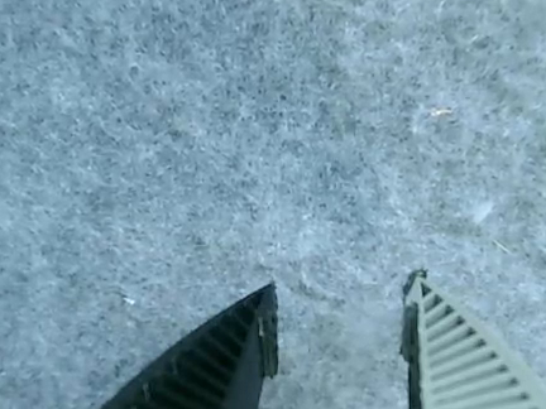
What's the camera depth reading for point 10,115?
about 5.7 in
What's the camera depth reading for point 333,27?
about 5.2 in
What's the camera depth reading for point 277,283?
about 5.7 in
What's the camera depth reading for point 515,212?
about 5.3 in
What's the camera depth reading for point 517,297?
about 5.5 in
